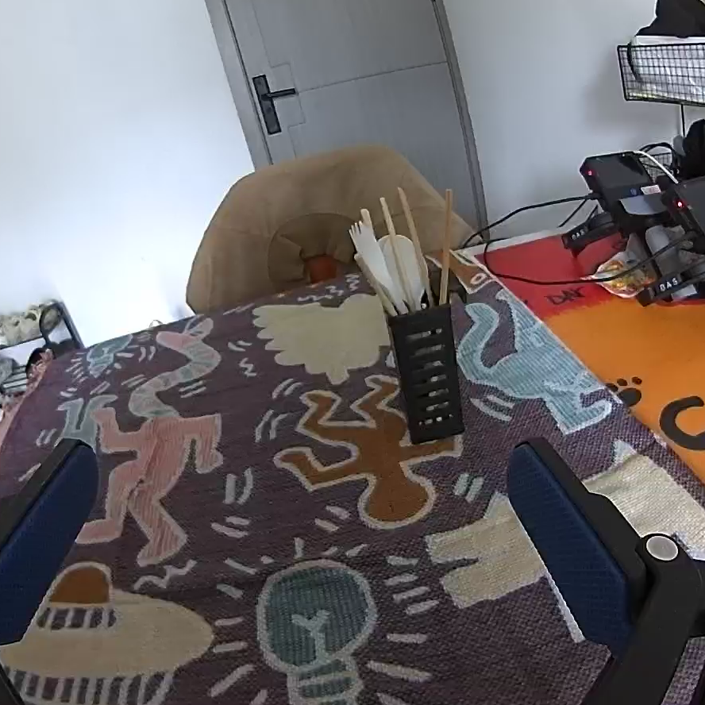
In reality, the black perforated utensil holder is 4.4 centimetres wide.
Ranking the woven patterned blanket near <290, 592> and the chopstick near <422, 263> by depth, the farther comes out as the chopstick.
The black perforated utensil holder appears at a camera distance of 34.2 centimetres.
